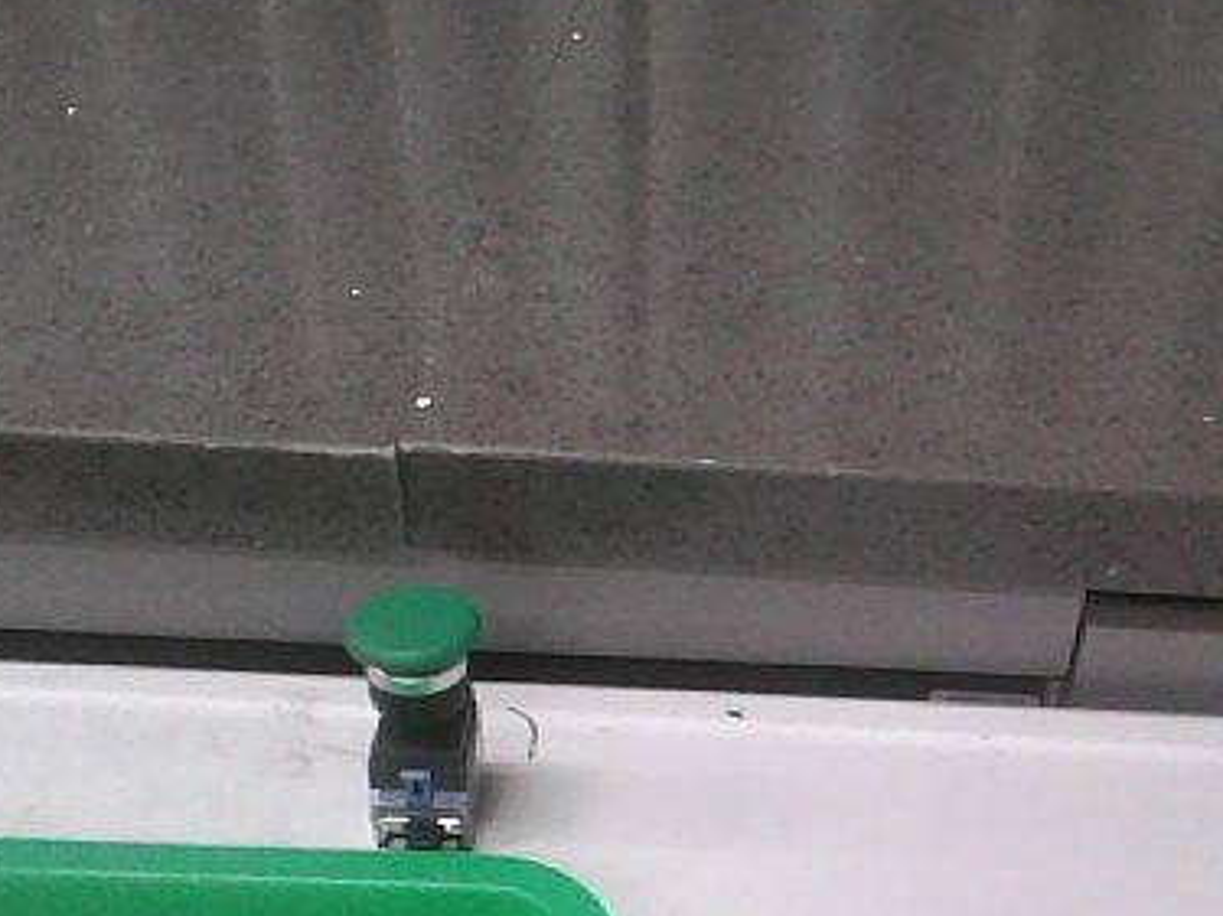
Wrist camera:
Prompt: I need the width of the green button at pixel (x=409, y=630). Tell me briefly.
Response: Around 36 millimeters across.

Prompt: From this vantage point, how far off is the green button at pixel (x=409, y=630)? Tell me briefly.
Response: Around 456 millimeters.

